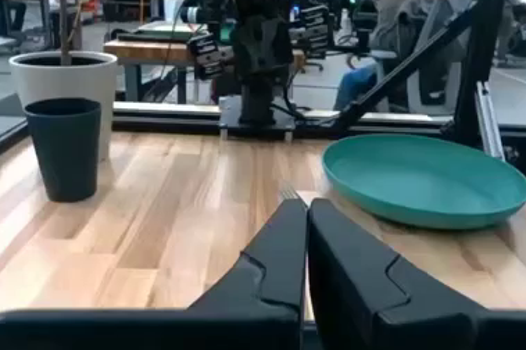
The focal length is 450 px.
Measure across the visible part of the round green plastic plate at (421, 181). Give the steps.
True size ~ 24.5 cm
Edge pixels: (323, 162), (525, 202)
Size in the image = sqrt((525 - 323)**2 + (202 - 162)**2) = 206 px
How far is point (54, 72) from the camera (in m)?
0.537
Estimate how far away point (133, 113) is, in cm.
79.8
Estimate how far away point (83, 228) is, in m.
0.463
